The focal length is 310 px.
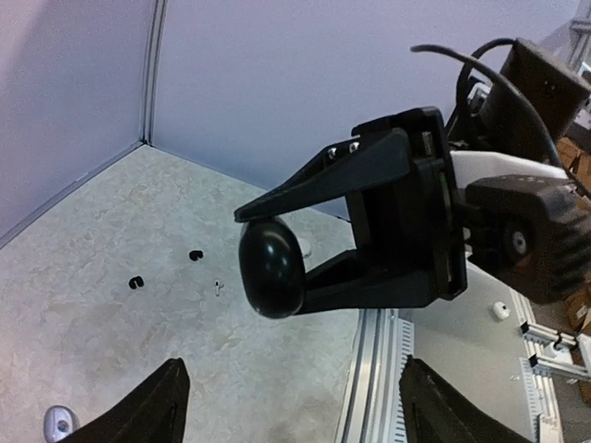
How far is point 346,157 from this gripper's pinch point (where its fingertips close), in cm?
9.0

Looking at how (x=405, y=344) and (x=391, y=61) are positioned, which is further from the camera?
(x=391, y=61)

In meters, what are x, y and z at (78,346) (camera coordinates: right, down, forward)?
(-0.330, 0.200, 0.380)

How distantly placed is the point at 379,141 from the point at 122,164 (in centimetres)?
80.8

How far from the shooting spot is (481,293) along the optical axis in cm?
73.9

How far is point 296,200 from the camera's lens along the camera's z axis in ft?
0.422

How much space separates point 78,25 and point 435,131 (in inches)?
27.78

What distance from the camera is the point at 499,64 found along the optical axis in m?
0.561

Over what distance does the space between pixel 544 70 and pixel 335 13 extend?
62.7cm

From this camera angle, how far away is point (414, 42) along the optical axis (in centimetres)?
59.8

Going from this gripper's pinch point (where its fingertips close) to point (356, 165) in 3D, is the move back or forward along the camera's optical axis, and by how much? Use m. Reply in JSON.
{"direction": "forward", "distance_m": 0.034}

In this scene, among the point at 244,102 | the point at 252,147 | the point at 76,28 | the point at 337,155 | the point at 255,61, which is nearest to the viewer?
the point at 337,155

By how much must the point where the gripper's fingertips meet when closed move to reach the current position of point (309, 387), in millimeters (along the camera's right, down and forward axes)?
(27, 217, 356)

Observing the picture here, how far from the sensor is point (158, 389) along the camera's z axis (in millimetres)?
71

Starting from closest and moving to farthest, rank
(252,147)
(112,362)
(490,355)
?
(112,362) < (490,355) < (252,147)

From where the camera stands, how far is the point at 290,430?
38.5 cm

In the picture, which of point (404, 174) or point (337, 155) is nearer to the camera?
point (404, 174)

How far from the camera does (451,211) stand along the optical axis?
0.139m

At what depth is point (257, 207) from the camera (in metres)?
0.131

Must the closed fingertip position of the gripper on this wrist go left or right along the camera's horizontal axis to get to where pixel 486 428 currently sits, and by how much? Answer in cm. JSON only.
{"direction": "right", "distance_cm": 4.4}

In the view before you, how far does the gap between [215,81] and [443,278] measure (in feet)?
2.605

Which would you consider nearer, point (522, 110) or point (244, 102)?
point (522, 110)

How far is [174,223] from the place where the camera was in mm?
647

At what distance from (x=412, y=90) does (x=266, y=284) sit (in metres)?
0.697

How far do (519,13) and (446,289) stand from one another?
74.0cm

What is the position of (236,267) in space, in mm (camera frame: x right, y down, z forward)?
(-109, 98, 605)

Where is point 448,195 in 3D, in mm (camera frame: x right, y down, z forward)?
(75, -10, 138)
